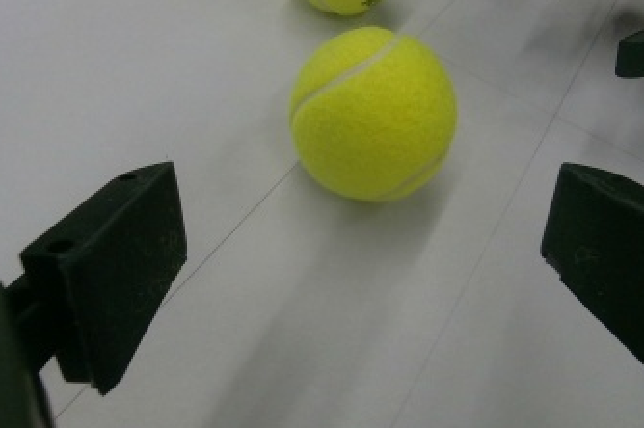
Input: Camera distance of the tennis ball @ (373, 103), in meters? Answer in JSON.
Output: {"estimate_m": 0.141}
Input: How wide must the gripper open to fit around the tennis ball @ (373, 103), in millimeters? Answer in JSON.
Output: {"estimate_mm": 61}
